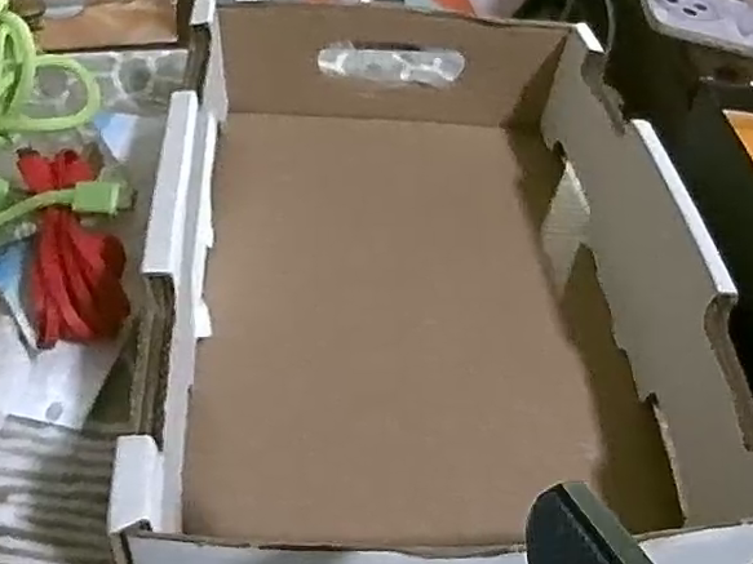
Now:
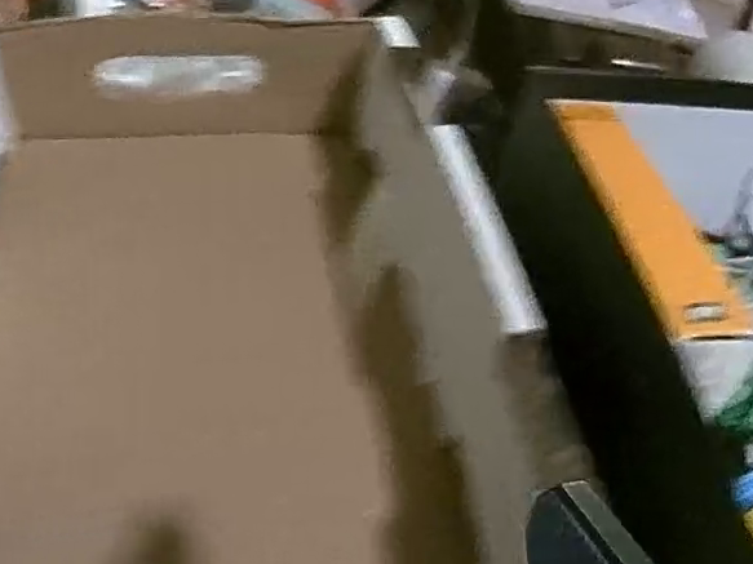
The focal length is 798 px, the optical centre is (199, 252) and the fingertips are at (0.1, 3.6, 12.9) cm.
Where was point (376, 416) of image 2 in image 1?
[583, 374]
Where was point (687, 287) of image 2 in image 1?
out of view
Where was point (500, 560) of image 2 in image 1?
[694, 499]
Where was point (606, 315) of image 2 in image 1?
out of view
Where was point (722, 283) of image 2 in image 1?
out of view
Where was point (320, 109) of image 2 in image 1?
[514, 105]
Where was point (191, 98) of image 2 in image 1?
[397, 86]
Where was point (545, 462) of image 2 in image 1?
[745, 411]
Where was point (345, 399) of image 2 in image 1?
[558, 357]
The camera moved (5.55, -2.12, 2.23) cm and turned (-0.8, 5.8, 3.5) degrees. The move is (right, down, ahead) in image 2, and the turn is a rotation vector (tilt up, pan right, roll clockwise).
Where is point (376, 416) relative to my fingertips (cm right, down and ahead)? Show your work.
In image 1: (583, 374)
Lens distortion: too large to triangulate
Depth ≈ 25.2 cm
Right of the camera ≈ 5.8 cm
Down from the camera ≈ 5.3 cm
From the fingertips = (right, down, depth) - fingertips = (5.8, 5.3, 25.2) - (0.1, 3.6, 12.9) = (5.7, 1.7, 12.3) cm
Would the fingertips close on that exact spot? no
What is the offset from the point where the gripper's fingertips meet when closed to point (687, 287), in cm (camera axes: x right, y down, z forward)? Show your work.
In image 1: out of view, so can't triangulate
Depth ≈ 22.8 cm
Right of the camera ≈ 16.2 cm
Down from the camera ≈ 1.1 cm
From the fingertips = (right, down, depth) - fingertips = (16.2, 1.1, 22.8) - (0.1, 3.6, 12.9) = (16.1, -2.5, 9.9) cm
Would the fingertips close on that exact spot? no
